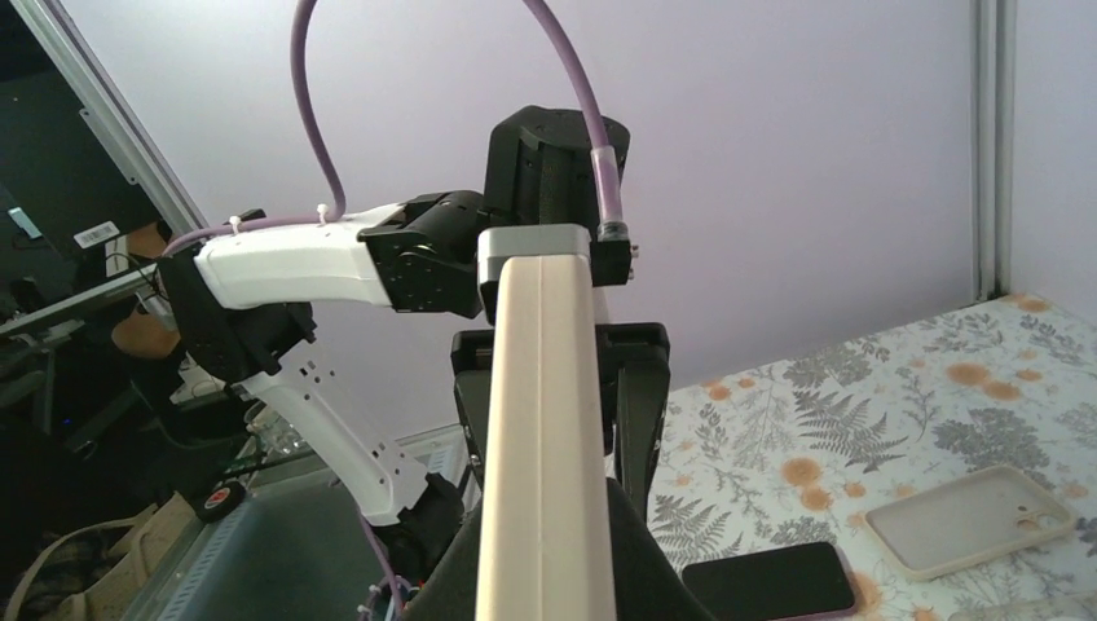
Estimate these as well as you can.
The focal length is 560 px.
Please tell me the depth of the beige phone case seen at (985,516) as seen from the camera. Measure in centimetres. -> 49.9
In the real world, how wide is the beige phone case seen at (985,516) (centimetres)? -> 7.9
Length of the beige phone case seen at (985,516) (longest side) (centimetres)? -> 15.1
